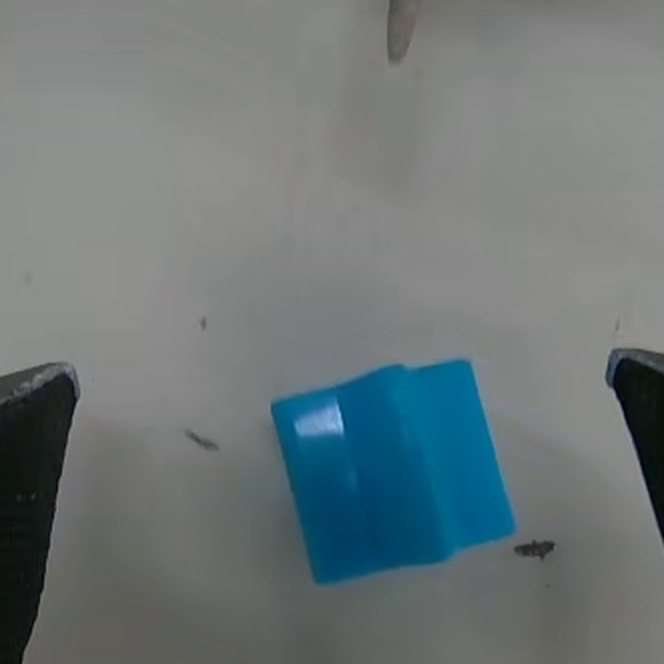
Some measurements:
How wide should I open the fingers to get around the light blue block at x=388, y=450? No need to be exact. 3 cm.
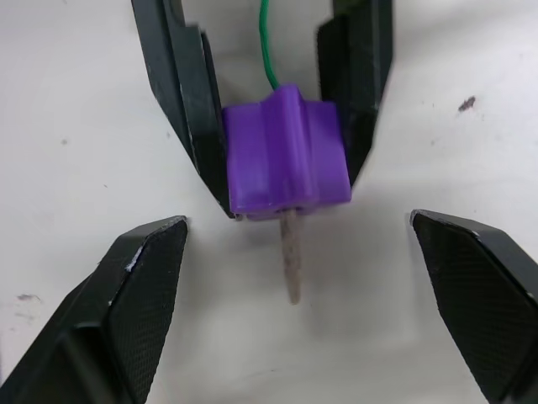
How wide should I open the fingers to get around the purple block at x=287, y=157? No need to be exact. 3 cm.
